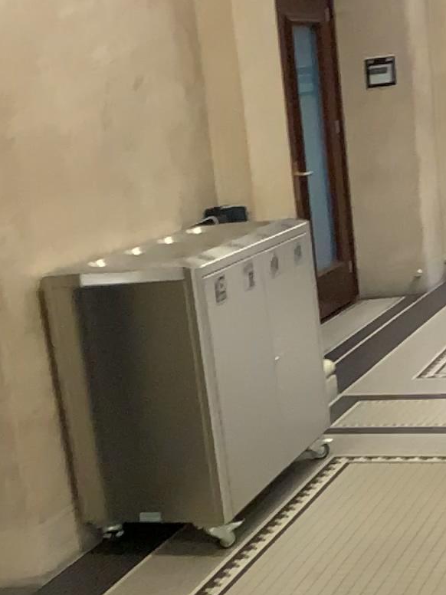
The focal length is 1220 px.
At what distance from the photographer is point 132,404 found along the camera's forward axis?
4.15 m

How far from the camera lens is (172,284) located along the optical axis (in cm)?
404

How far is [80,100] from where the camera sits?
4.59m

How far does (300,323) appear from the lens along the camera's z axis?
15.7ft

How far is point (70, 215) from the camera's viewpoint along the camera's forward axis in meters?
4.49

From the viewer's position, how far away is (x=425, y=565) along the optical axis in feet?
12.5

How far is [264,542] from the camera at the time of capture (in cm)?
420

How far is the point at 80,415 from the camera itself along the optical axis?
4.20 meters
